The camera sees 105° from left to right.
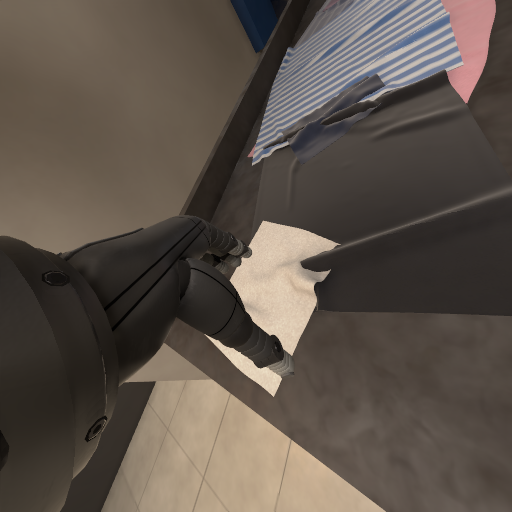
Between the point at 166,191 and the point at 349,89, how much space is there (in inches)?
26.01

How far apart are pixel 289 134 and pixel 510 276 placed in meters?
0.48

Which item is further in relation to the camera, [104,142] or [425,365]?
[104,142]

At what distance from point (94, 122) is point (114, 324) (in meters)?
0.82

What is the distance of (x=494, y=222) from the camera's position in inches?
8.44

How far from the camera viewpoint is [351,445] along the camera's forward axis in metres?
0.20

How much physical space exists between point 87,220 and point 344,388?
2.482 ft

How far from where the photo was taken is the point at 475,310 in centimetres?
19.5

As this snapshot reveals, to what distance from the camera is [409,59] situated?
0.39 meters

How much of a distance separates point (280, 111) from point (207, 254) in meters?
0.65

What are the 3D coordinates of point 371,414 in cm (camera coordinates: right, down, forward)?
(12.3, 16.9, 20.6)

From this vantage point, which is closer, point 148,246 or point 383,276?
point 148,246

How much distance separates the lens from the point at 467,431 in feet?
0.55

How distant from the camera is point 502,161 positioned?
23.6 centimetres

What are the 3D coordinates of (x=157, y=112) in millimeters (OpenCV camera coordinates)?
(-365, -531, 718)

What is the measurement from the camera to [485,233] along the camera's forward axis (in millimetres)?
216

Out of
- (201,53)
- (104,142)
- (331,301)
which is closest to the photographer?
(331,301)

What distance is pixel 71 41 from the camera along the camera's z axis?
1.766 ft

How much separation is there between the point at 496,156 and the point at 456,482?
0.35 m

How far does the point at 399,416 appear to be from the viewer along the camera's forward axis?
19.4 cm

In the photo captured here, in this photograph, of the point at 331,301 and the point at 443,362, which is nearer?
the point at 443,362

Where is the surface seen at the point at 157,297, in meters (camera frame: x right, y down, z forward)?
(-0.029, 0.012, 0.058)

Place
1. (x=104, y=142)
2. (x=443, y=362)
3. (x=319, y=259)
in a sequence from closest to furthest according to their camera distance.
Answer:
(x=443, y=362) < (x=319, y=259) < (x=104, y=142)
